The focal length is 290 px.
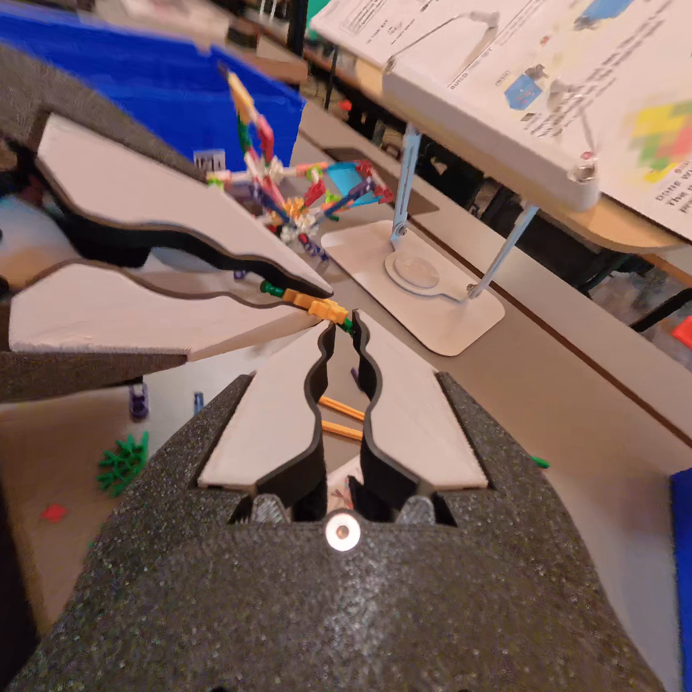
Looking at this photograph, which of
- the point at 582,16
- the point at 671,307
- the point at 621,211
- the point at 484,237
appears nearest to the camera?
the point at 621,211

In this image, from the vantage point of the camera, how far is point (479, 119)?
21.4cm

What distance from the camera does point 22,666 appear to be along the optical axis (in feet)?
0.382

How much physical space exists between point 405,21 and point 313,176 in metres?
0.171

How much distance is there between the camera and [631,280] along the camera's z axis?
283.5 cm

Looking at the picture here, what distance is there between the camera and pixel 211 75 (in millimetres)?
457

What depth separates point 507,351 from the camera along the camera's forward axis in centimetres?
33.9

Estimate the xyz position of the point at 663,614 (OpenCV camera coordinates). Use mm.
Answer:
(225, 190, 206)

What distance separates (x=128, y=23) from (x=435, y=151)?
158.1cm

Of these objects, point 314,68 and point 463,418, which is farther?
point 314,68

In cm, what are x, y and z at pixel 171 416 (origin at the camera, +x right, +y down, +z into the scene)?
(-11.9, 4.8, 19.7)

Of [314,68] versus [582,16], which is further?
[314,68]

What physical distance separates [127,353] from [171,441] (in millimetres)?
35

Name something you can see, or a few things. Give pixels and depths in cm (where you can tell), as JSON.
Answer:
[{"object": "blue bin", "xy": [150, 86]}, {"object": "green rod", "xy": [346, 326], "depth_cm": 13.6}, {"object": "colourful rod-and-connector model", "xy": [299, 194]}, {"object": "orange connector", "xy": [318, 305], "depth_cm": 12.9}, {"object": "white stand", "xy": [430, 292], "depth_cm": 35.7}]

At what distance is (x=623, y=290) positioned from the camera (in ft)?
8.609

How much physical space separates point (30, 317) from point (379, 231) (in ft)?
1.334

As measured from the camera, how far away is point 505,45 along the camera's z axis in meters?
0.239

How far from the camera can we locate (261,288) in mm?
130
